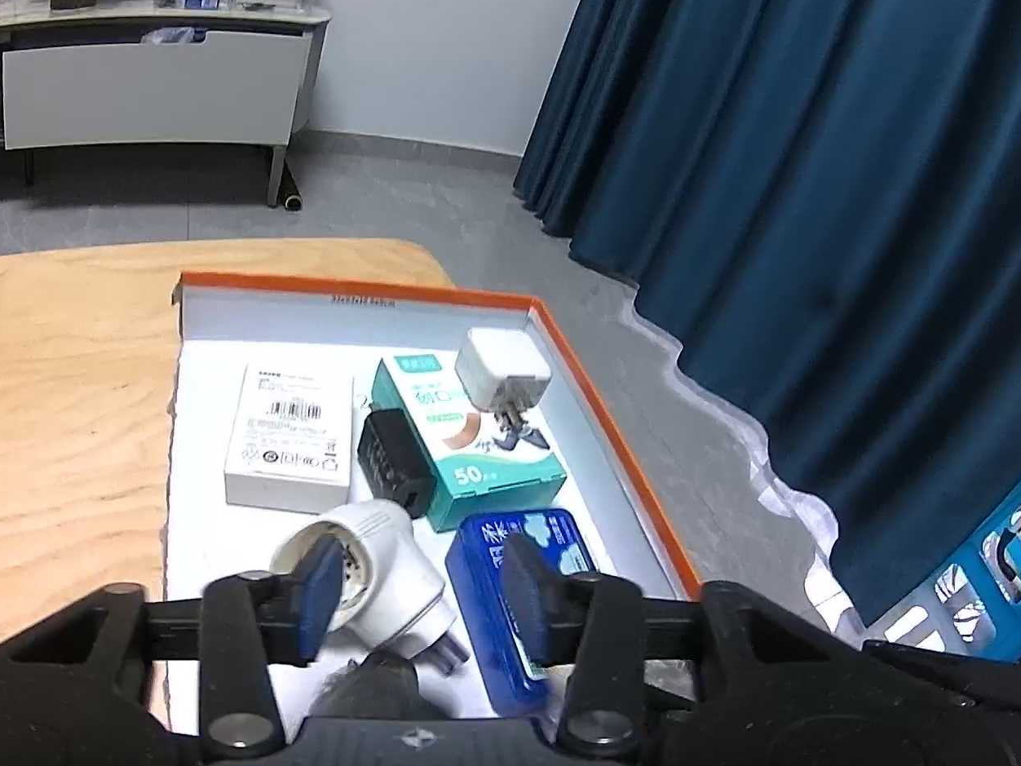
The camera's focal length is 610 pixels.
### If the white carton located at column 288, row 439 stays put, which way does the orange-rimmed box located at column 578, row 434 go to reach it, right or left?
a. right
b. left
b

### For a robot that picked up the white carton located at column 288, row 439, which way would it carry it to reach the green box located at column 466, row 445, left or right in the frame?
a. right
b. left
a

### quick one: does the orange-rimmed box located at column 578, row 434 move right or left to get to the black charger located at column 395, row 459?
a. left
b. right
a

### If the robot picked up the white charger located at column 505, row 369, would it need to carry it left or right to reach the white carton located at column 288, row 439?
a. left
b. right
a

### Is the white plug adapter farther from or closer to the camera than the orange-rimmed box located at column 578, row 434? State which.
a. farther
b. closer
b

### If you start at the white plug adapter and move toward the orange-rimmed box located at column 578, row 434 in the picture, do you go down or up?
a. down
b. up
b

